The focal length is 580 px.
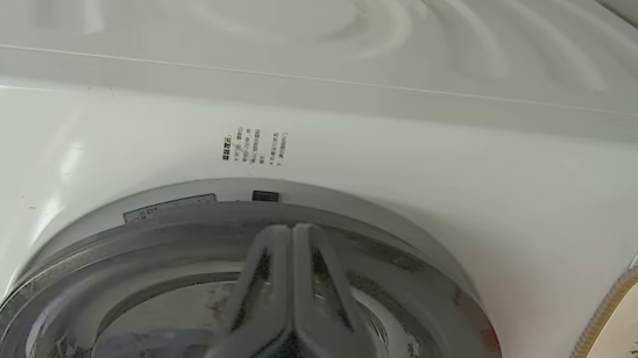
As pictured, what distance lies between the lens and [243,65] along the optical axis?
1.463 feet

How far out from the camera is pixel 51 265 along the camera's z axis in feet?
1.34

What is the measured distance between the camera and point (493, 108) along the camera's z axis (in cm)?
45.3

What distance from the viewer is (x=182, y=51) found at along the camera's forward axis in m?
0.45

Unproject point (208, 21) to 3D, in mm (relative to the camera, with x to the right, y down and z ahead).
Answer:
(-100, -143, 506)

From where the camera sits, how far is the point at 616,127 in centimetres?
45.9

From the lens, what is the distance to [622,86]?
1.729 feet

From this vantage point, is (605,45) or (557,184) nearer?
(557,184)

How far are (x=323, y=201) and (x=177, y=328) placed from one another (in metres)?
0.21

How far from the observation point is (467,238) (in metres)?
0.48

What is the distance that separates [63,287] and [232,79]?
203 mm

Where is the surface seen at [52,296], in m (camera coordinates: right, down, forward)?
(-0.204, 0.091, 0.428)

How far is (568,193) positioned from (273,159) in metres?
0.23

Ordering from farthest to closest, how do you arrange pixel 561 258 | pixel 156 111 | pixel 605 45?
1. pixel 605 45
2. pixel 561 258
3. pixel 156 111

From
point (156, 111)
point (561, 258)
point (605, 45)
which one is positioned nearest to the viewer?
point (156, 111)

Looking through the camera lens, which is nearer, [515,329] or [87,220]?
[87,220]

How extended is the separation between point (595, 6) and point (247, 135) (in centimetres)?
54.5

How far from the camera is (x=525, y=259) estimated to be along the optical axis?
0.50 metres

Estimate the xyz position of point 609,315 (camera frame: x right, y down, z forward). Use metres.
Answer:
(0.256, 0.121, 0.535)

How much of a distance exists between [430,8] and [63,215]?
0.43 metres

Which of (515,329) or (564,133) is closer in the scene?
(564,133)

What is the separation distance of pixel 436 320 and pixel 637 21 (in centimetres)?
47.6

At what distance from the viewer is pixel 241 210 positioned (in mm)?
408
